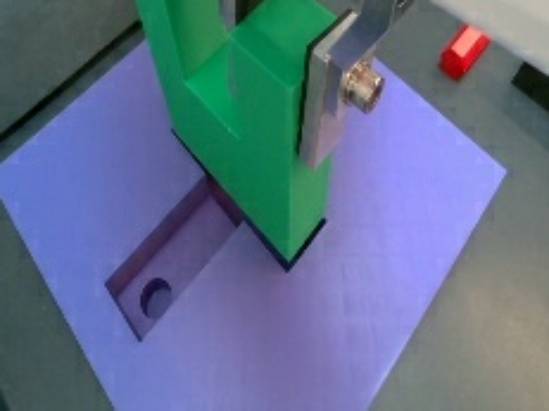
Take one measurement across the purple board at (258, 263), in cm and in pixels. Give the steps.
Actual size ≈ 23.0 cm
Edge pixels: (74, 104), (387, 375)
Size in pixels = √((387 − 74)² + (375 − 104)²) = 414 px
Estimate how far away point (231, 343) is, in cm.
19.2
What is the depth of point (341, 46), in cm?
11.0
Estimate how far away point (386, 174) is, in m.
0.228
